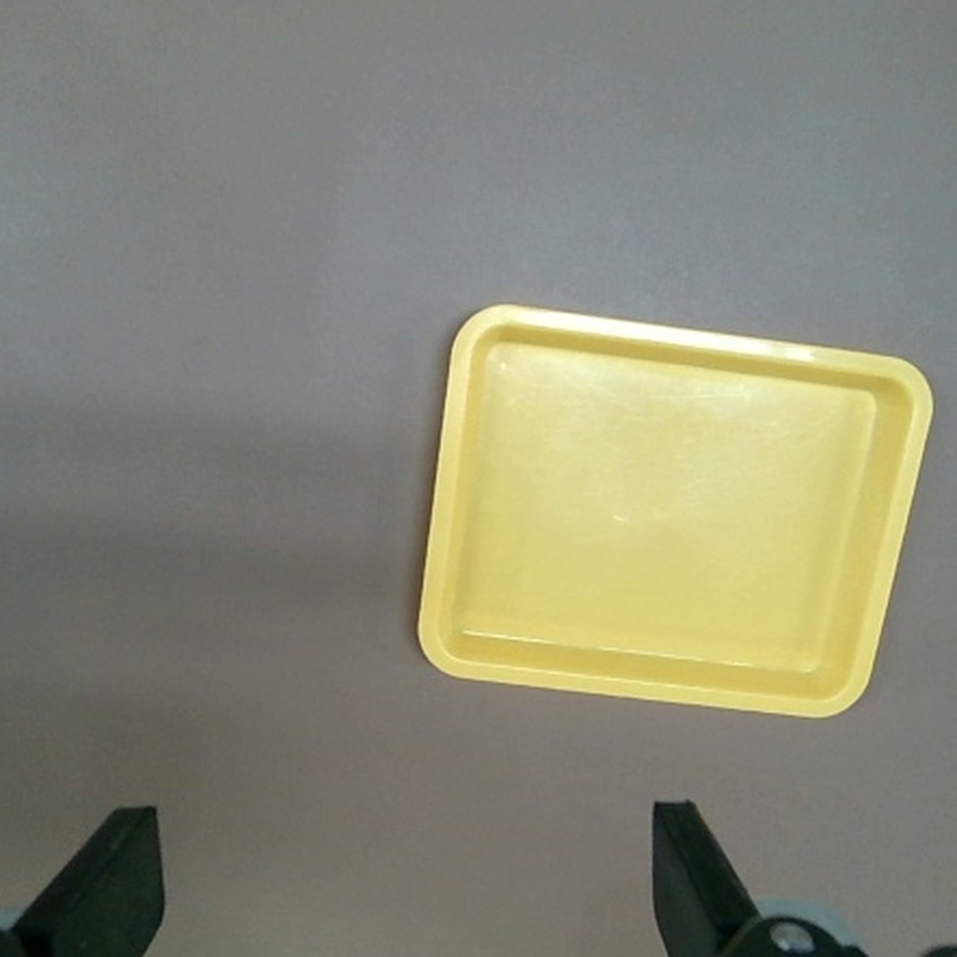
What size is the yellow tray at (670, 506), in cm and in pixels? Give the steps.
Actual span ≈ 33.1 cm
Opposite edges: (437, 485), (900, 545)
Apparent span = √((900 - 437)² + (545 - 485)²) = 467 px
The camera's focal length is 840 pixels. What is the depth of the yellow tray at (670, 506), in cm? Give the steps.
Depth = focal length × actual span / apparent span = 840 × 33.1 / 467 = 59.5 cm
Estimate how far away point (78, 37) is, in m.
0.541
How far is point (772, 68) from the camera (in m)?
0.550
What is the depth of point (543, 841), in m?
0.660
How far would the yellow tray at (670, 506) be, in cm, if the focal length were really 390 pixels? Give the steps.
Depth = focal length × actual span / apparent span = 390 × 33.1 / 467 = 27.6 cm
